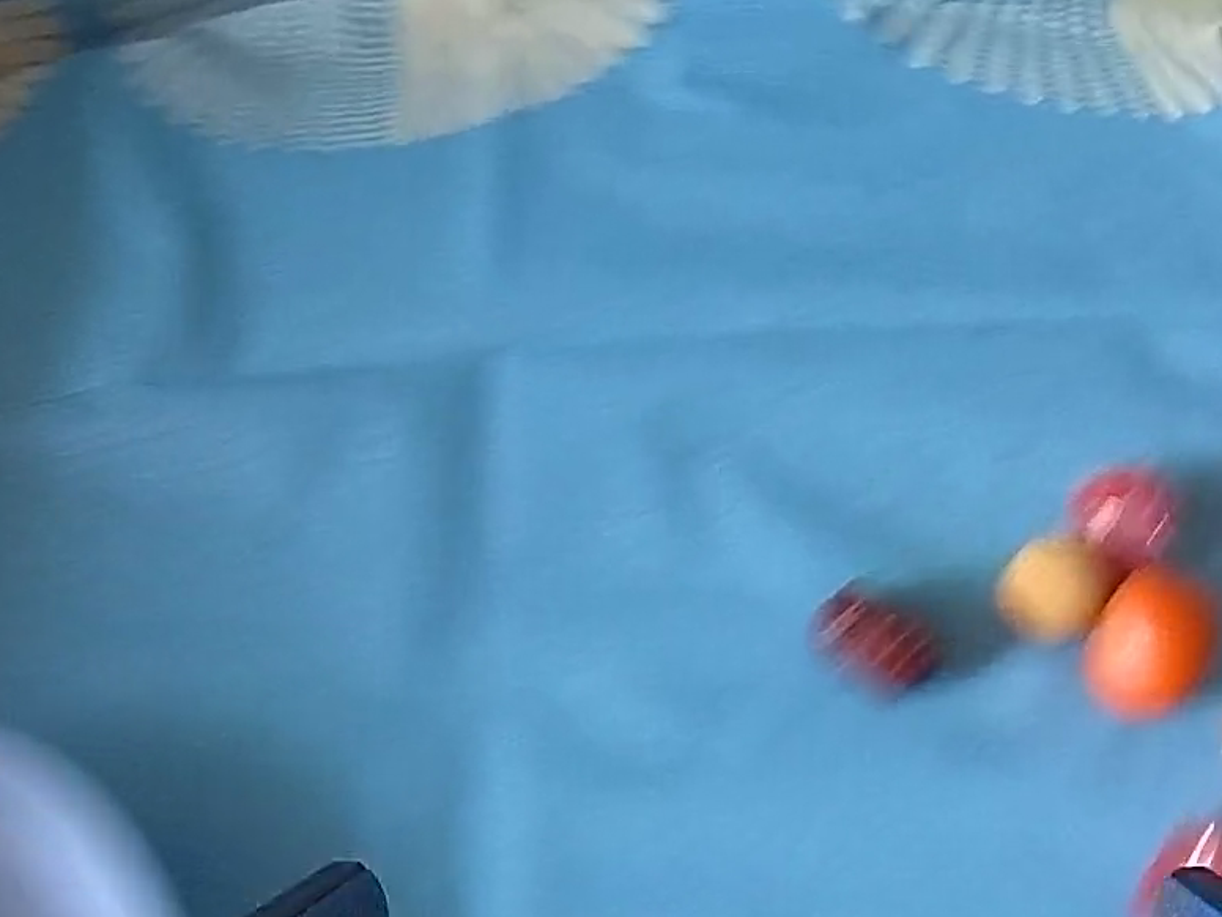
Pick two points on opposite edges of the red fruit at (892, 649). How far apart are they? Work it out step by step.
Real size ~ 3.4 cm
Edges: (821, 607), (935, 675)
Size in pixels = sqrt((935 - 821)**2 + (675 - 607)**2) = 133 px
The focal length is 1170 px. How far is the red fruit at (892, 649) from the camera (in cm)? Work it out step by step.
Distance = focal length * real size / size in pixels = 1170 * 3.4 / 133 = 29.9 cm
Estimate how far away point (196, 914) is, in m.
0.27
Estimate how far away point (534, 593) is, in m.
0.32
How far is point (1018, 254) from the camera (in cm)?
38.4
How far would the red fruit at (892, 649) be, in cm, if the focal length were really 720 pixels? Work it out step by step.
Distance = focal length * real size / size in pixels = 720 * 3.4 / 133 = 18.4 cm
